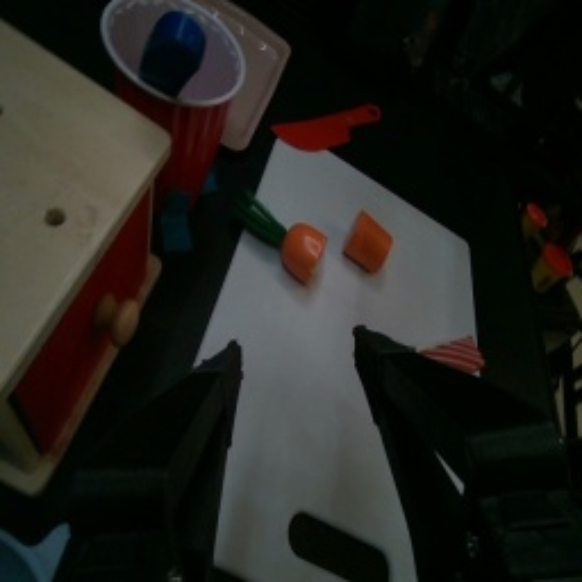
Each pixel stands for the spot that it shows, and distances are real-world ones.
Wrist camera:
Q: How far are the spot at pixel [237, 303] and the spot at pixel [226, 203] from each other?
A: Around 85 millimetres
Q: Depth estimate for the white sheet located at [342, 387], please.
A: Around 308 millimetres
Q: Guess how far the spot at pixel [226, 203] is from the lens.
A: Around 345 millimetres
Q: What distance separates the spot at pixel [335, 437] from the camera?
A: Around 287 millimetres
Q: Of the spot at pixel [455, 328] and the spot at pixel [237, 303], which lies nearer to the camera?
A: The spot at pixel [237, 303]
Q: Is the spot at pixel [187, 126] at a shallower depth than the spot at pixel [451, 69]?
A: Yep
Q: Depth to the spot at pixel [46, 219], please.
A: Around 160 millimetres
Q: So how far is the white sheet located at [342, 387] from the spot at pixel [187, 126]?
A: Around 198 millimetres
